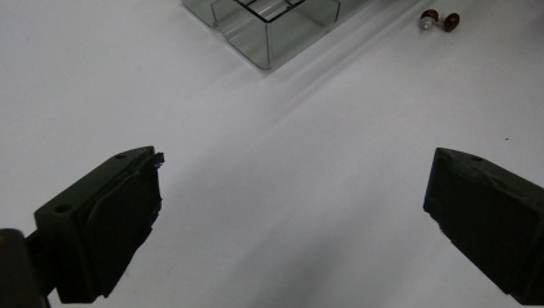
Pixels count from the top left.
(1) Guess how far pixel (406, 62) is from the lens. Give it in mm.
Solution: 189 mm
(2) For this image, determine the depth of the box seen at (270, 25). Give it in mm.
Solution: 150 mm
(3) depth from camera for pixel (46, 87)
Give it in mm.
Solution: 197 mm
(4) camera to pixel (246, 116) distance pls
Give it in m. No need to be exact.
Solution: 0.18 m
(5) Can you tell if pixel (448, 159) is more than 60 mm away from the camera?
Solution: yes
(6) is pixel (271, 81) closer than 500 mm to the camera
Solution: yes
